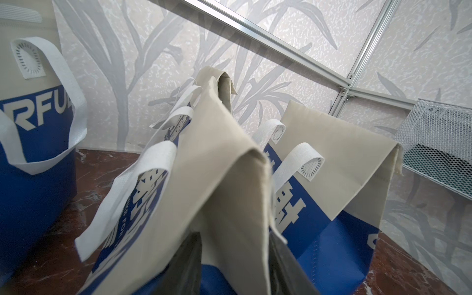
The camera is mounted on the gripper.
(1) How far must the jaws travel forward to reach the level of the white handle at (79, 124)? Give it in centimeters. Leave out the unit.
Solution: 13.5
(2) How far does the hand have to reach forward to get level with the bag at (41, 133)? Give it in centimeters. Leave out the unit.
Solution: 10.1
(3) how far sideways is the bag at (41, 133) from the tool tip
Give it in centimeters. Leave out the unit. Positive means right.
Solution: -20.7
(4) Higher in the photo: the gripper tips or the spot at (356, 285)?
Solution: the gripper tips
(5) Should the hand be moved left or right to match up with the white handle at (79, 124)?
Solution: left
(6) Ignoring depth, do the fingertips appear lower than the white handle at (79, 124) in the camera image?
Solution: yes
